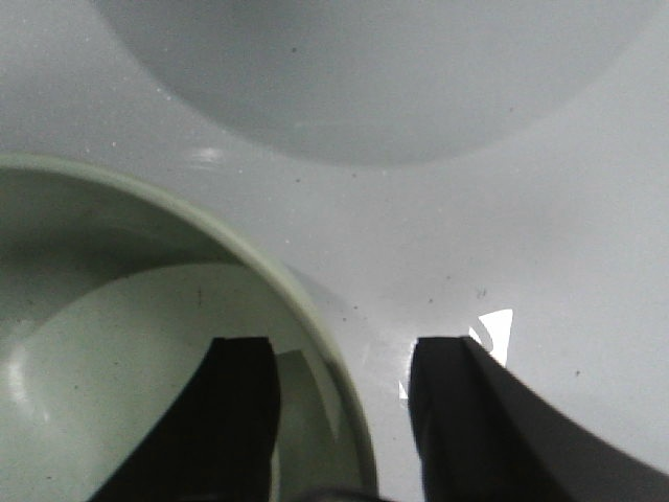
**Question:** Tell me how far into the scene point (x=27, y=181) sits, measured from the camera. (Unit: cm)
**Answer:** Roughly 13.3 cm.

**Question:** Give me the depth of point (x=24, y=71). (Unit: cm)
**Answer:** Roughly 14.7 cm.

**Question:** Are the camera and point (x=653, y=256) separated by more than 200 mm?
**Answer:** No.

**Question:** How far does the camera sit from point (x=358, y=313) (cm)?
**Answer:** Roughly 15.4 cm.

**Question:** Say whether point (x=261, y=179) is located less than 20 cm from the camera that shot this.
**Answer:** Yes.

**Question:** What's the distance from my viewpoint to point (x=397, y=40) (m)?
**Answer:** Roughly 0.142 m.

